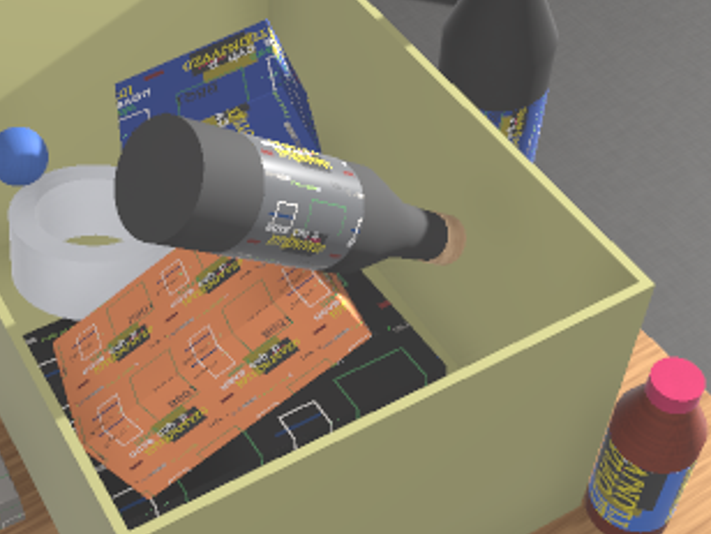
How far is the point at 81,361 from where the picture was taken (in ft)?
2.324

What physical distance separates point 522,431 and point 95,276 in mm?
281

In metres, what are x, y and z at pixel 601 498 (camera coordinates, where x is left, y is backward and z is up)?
(-0.151, -0.792, -0.143)

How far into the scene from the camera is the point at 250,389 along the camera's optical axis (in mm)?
685

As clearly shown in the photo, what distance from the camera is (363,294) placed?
83.6cm

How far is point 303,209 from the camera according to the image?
23.70 inches

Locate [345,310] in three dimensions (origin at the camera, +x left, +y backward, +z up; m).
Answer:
(0.006, -0.677, -0.024)

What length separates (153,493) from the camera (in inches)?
27.75

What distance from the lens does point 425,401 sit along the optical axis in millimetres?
606

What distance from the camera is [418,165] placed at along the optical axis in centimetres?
81.9

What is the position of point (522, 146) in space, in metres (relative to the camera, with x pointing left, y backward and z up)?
(-0.115, -0.877, 0.083)

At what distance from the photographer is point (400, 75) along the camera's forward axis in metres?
0.793

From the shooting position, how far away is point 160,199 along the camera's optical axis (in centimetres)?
56.4
